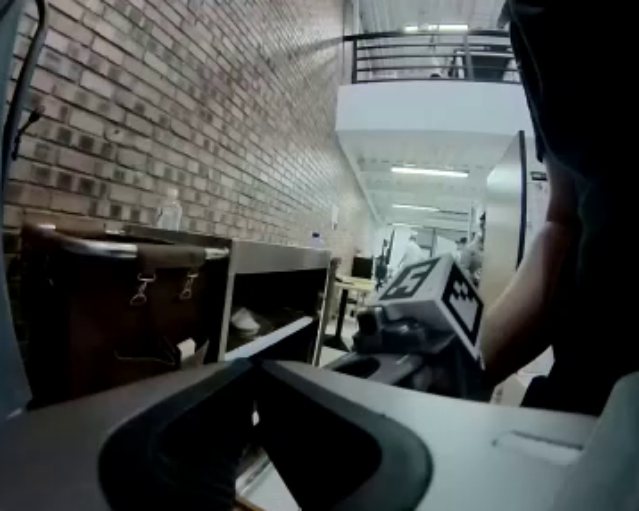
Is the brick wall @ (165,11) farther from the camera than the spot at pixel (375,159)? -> no
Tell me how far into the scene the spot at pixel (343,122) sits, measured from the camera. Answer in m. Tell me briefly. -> About 2.87 meters from the camera.
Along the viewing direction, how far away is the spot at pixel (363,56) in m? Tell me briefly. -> The camera is 2.94 meters from the spot at pixel (363,56).
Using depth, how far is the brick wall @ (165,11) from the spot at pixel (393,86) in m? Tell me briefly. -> Approximately 2.70 meters.
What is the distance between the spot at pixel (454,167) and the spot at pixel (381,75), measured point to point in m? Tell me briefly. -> Roughly 1.65 meters in a straight line.
